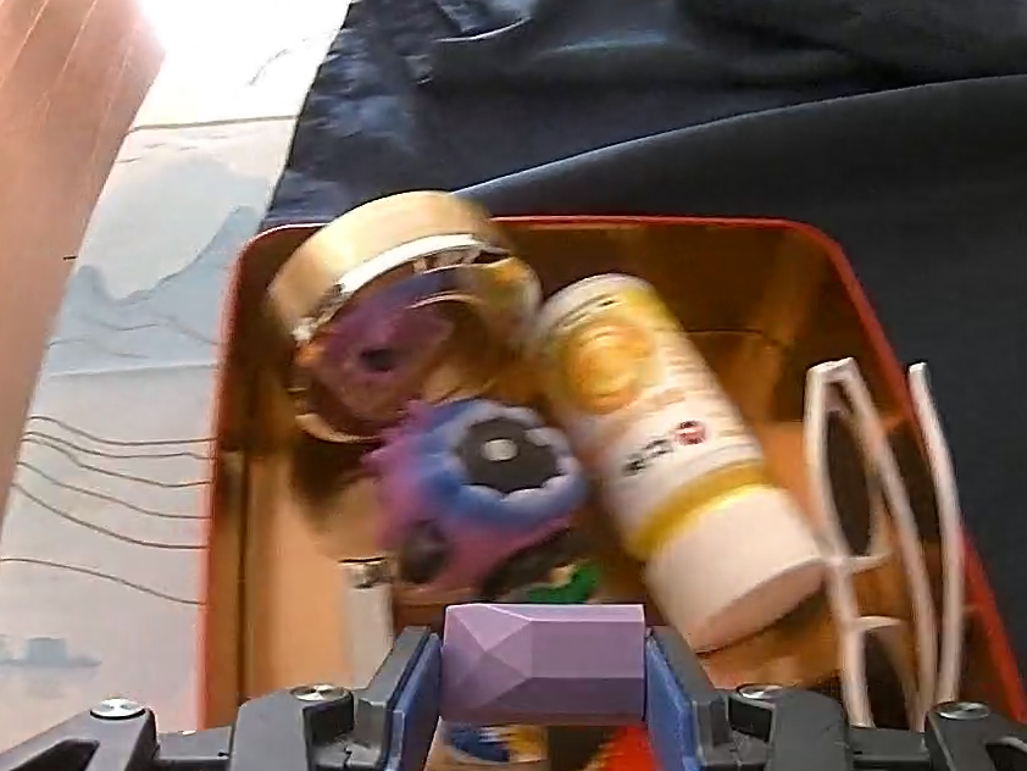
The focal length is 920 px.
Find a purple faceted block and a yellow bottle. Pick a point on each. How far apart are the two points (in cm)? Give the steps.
Purple faceted block: pixel (544, 665), depth ≈ 14.1 cm
Yellow bottle: pixel (672, 449), depth ≈ 23.3 cm
Offset across the image ≈ 4.7 cm
Depth offset = 23.3 − 14.1 = 9.2 cm
Straight-line distance = √(offset across the image² + depth offset²) = √(4.7² + 9.2²) = 10.3 cm
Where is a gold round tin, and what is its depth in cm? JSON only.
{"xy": [404, 303], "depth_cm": 23.0}
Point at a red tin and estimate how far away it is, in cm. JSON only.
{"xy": [854, 308], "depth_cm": 25.7}
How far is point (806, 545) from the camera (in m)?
0.219
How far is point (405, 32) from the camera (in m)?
0.424
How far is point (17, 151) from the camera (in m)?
1.527
